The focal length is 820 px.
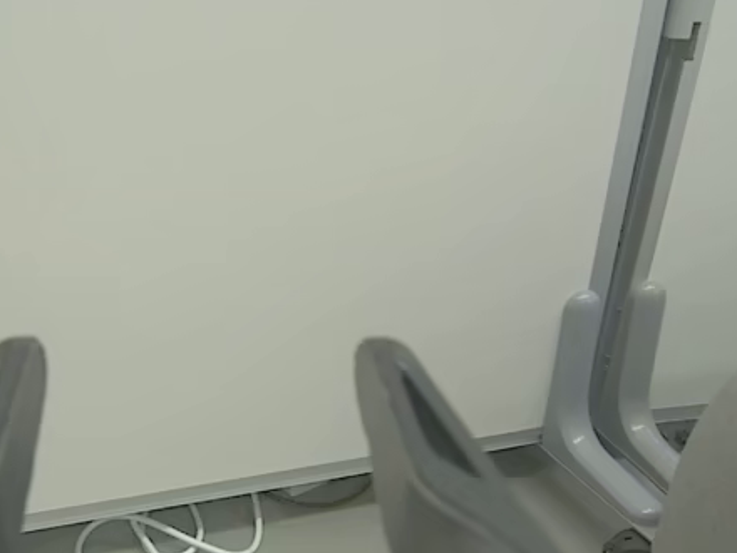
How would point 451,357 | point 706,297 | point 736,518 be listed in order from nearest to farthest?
1. point 736,518
2. point 451,357
3. point 706,297

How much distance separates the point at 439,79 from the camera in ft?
2.398

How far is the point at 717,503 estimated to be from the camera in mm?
615

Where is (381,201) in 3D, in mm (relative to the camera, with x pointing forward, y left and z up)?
(754, -11, 67)

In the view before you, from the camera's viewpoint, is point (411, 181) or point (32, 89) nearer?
point (32, 89)

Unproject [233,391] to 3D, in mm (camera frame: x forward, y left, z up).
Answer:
(769, 126, -109)

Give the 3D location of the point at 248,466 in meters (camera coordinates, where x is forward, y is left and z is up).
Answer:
(0.810, 0.118, -0.191)

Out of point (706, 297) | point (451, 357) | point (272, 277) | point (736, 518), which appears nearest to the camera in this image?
point (736, 518)

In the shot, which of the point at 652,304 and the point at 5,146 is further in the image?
the point at 652,304

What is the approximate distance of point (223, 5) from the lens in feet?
2.082

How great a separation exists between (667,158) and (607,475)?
324 mm

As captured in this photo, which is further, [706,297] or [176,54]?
[706,297]

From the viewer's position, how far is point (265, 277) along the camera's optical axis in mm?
737

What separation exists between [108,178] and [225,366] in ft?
0.695

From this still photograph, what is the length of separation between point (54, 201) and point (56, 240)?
0.033 m

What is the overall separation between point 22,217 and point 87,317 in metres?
0.106

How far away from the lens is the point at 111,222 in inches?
26.05

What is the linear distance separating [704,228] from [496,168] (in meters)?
0.268

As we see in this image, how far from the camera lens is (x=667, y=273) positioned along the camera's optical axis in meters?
0.925

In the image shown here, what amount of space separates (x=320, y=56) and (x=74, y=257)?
0.862 feet

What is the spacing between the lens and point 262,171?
69.7 cm

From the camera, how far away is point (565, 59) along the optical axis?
772 mm

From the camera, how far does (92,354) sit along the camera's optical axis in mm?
699
